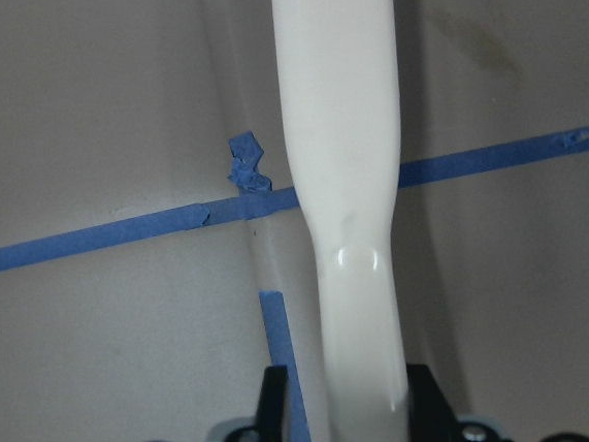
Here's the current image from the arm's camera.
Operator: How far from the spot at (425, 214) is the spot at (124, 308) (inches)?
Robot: approx 5.1 inches
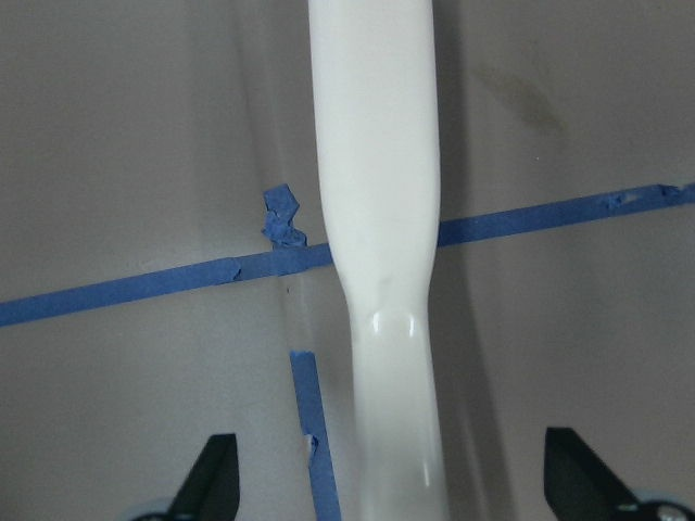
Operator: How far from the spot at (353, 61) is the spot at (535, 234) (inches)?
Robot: approx 3.9 inches
